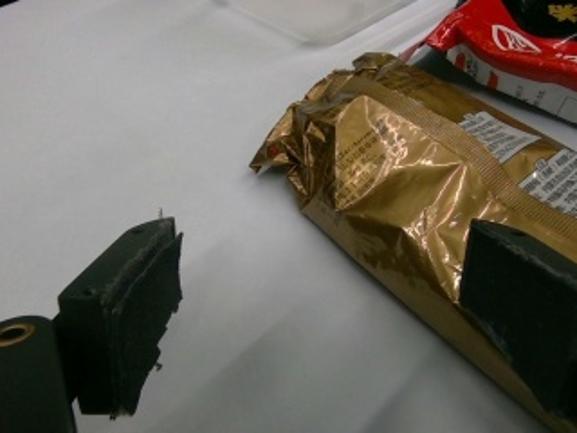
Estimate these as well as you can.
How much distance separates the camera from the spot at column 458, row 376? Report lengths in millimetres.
113 millimetres
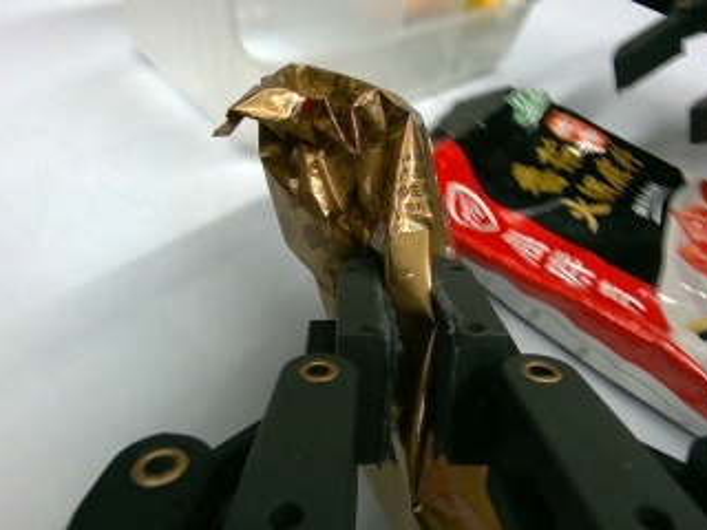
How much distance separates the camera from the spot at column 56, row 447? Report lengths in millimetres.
135 millimetres
